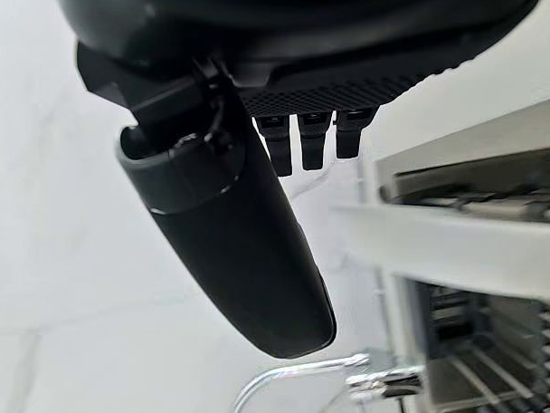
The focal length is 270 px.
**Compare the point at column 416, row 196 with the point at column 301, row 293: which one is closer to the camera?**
The point at column 301, row 293

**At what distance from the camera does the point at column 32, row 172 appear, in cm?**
47.5 centimetres

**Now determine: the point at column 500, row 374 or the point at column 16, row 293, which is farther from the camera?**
The point at column 16, row 293

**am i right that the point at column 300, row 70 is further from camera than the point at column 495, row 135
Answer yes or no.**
No

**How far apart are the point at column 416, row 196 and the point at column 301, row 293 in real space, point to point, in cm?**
27.4 centimetres

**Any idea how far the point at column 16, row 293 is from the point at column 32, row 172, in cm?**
21.7 centimetres

